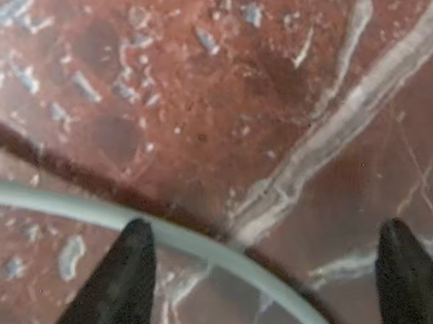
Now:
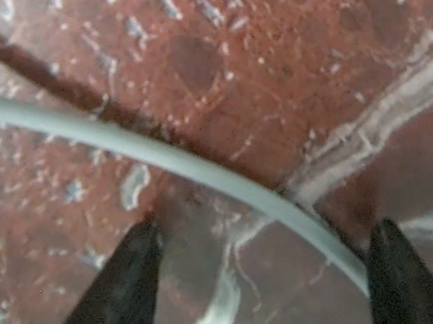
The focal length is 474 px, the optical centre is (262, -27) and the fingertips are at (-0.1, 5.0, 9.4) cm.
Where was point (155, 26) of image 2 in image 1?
[77, 109]
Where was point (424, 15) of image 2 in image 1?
[320, 75]
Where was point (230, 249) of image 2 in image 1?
[168, 307]
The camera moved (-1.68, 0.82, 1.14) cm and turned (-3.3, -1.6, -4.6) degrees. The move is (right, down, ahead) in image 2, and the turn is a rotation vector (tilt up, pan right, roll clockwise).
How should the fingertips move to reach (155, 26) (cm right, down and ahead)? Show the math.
In image 1: (77, 109)
Lens distortion: small
Without the rotation = (77, 109) rotated by (3.3, 1.6, 4.6) degrees = (86, 64)
Parallax in x = 86 - 155 = -69 px
Pixels from centre = 86 - 262 = -176 px
Depth = (focal length × move right - pixels from centre × move ahead) / parallax = (474 × (-1.68) - (-176) × 1.14) / (-69) = (-796.32 - (-200.64)) / (-69) = -595.68 / (-69) = 8.6 cm
Right of the camera = (x - centre x) × depth / focal length = (155 - 262) × 8.6 / 474 = -1.9 cm
Down from the camera = (y - centre y) × depth / focal length = (26 - (-27)) × 8.6 / 474 = 1.0 cm
From the fingertips = (right, down, depth) - fingertips = (-1.9, 1.0, 8.6) - (-0.1, 5.0, 9.4) = (-1.8, -4.0, -0.8) cm
Would the fingertips close on that exact spot? no
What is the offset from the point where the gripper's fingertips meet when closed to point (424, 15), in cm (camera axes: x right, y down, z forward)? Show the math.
In image 1: (320, 75)
Lens distortion: small
Without the rotation = (320, 75) rotated by (3.3, 1.6, 4.6) degrees = (326, 52)
Parallax in x = 326 - 424 = -98 px
Pixels from centre = 326 - 262 = 64 px
Depth = (focal length × move right - pixels from centre × move ahead) / parallax = (474 × (-1.68) - 64 × 1.14) / (-98) = (-796.32 - 72.96) / (-98) = -869.28 / (-98) = 8.9 cm
Right of the camera = (x - centre x) × depth / focal length = (424 - 262) × 8.9 / 474 = 3.0 cm
Down from the camera = (y - centre y) × depth / focal length = (15 - (-27)) × 8.9 / 474 = 0.8 cm
From the fingertips = (right, down, depth) - fingertips = (3.0, 0.8, 8.9) - (-0.1, 5.0, 9.4) = (3.1, -4.2, -0.5) cm
Would the fingertips close on that exact spot? no
